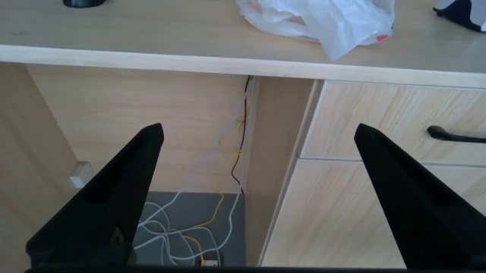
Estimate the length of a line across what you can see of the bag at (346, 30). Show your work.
True size ≈ 14.9 cm
Edges: (263, 30), (392, 30)
Size in pixels = 392 − 263 = 129 px
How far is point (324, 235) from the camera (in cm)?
54.6
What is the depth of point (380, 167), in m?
0.108
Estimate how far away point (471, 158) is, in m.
0.377
